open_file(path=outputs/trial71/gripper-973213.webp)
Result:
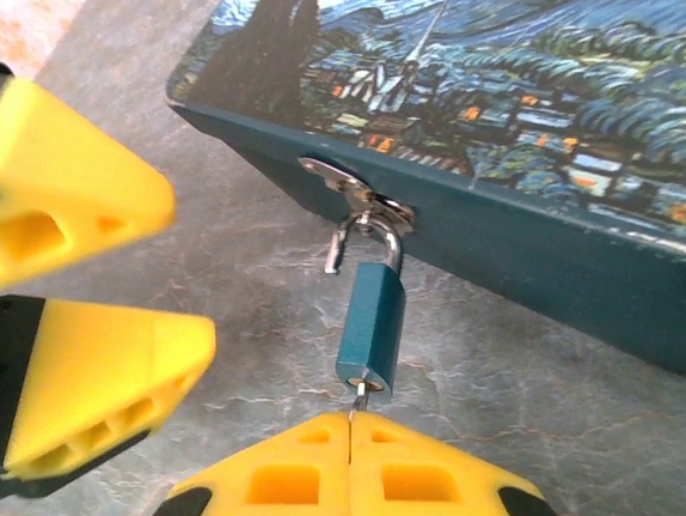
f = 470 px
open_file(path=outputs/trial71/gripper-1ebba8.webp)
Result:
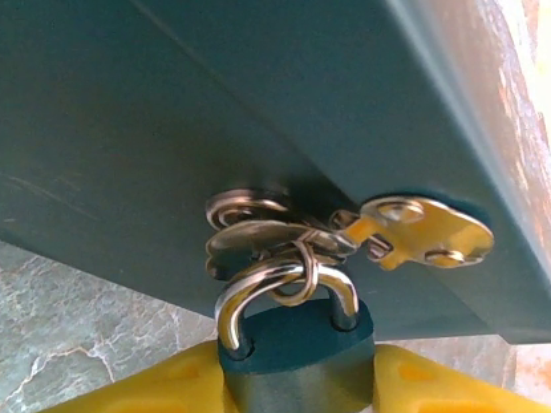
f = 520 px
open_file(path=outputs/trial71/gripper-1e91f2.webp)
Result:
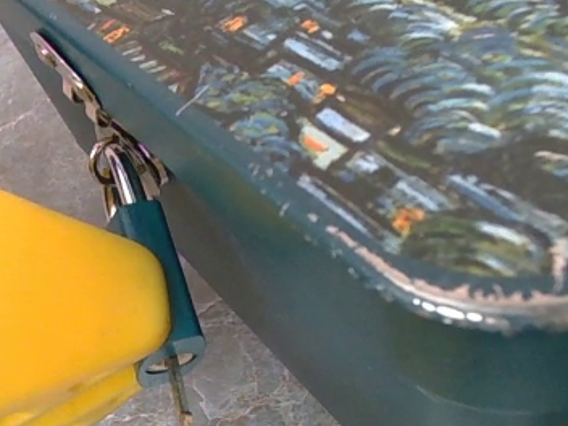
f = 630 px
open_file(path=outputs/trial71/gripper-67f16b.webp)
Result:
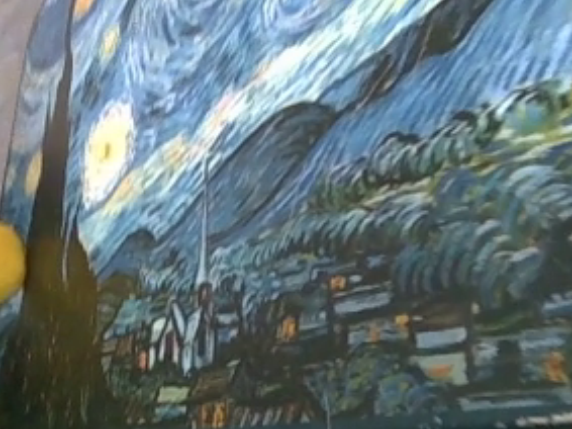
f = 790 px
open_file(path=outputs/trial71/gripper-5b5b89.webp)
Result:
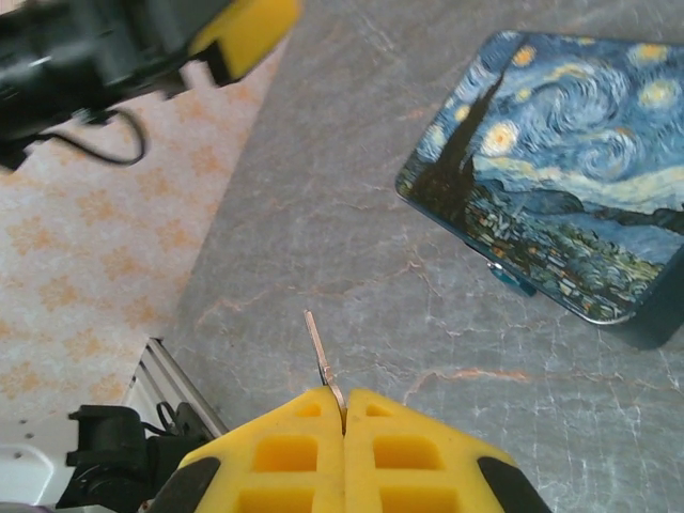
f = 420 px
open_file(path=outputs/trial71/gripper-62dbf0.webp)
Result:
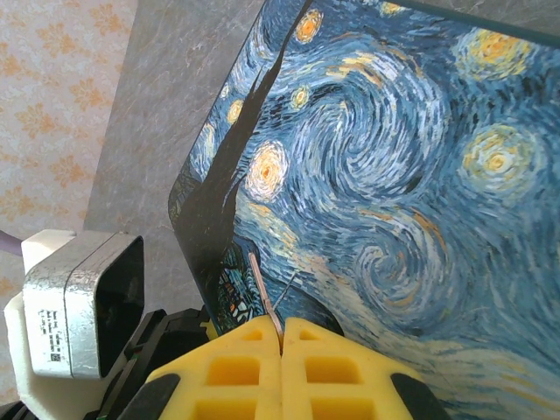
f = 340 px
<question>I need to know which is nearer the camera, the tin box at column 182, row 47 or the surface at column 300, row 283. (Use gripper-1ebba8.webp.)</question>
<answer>The tin box at column 182, row 47</answer>
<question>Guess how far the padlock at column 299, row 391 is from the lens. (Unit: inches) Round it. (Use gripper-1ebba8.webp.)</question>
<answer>3 inches</answer>
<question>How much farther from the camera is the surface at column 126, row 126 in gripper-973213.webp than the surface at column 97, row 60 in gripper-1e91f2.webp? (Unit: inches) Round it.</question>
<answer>10 inches</answer>
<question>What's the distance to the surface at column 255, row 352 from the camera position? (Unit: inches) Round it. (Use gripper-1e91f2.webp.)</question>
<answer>7 inches</answer>
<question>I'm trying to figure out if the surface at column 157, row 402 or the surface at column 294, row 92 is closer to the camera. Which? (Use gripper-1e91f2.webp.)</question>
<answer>The surface at column 294, row 92</answer>
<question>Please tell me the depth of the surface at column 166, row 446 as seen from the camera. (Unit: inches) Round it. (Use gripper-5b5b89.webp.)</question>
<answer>17 inches</answer>
